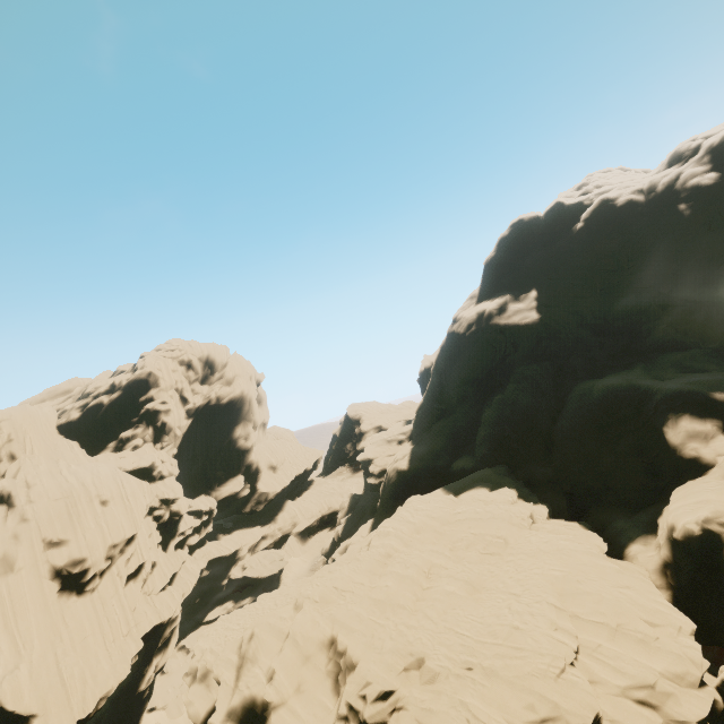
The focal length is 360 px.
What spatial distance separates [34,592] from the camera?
111 feet

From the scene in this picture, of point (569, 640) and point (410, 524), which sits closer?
point (569, 640)

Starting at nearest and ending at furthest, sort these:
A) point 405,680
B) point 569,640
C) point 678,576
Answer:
1. point 569,640
2. point 405,680
3. point 678,576

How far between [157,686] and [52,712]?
29.2 m

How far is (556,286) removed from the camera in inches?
1764

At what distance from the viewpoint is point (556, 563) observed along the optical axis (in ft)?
75.8

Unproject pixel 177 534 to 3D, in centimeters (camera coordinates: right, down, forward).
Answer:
(-2850, 2658, 5578)

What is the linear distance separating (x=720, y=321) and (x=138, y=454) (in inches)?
2801

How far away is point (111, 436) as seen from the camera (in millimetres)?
55156

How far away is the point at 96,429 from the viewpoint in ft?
182

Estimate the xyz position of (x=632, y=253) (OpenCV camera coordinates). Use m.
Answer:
(32.09, -12.80, 42.88)

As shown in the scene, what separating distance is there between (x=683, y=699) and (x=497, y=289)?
143 feet

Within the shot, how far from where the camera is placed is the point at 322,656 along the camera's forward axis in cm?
2348

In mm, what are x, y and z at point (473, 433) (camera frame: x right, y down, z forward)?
(14131, 9110, 45906)

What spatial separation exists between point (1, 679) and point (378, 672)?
93.1 ft

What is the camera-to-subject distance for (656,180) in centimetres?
4238

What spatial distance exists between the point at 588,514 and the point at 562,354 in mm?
17477

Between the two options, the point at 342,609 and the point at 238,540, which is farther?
the point at 238,540

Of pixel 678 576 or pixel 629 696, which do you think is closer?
pixel 629 696

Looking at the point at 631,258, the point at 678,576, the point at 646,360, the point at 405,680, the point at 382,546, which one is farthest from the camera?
the point at 631,258

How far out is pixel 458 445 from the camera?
46469 millimetres

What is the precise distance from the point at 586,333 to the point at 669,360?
25.8 feet

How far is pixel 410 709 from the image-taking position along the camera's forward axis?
60.6 ft
